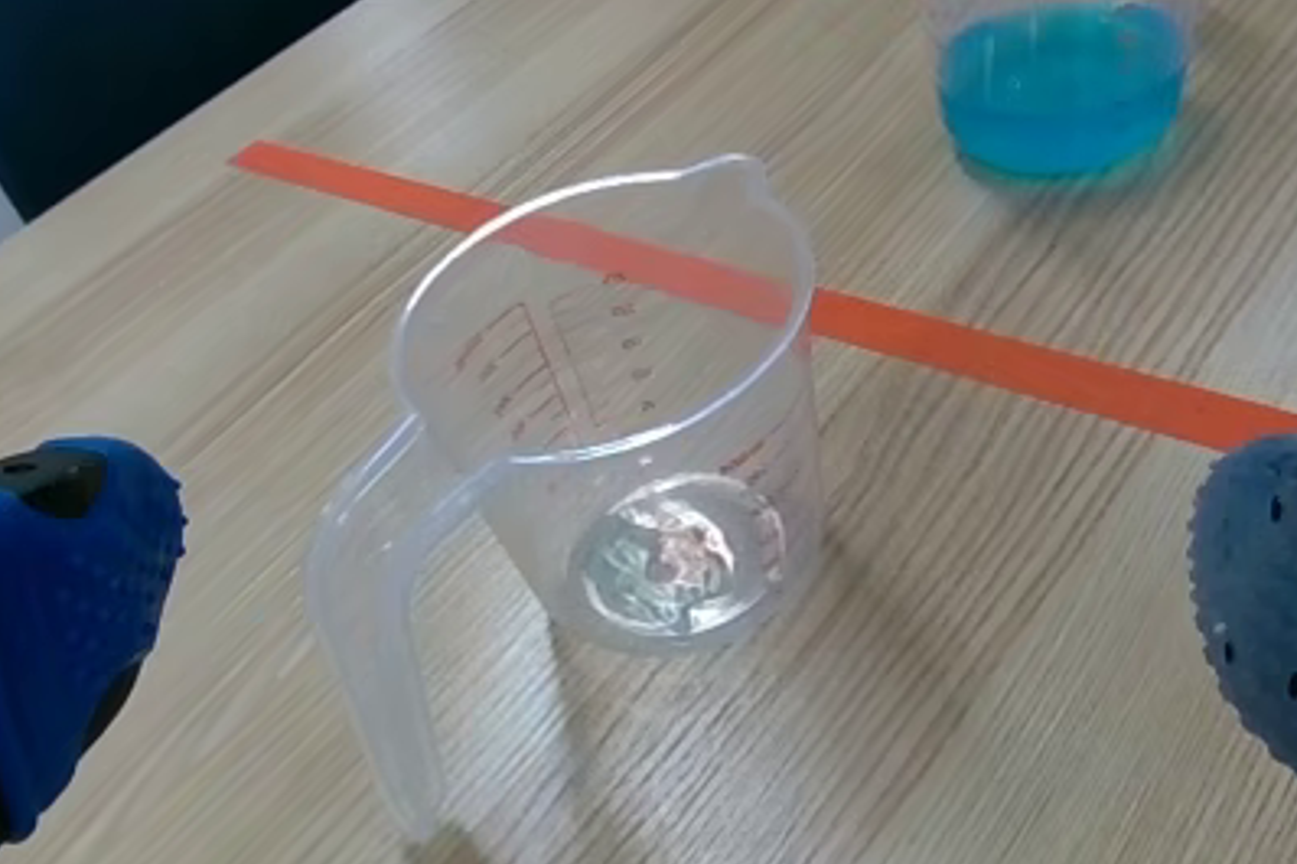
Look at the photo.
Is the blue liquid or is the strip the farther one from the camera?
blue liquid

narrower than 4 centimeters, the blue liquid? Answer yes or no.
no

